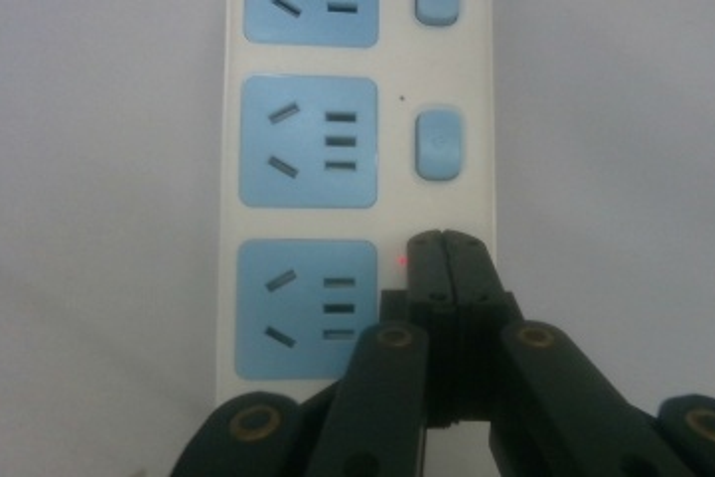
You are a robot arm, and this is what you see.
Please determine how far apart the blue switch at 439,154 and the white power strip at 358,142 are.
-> 0.8 inches
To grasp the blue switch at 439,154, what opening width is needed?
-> 0.4 inches
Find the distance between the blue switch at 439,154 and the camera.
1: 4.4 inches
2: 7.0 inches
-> 1: 4.4 inches
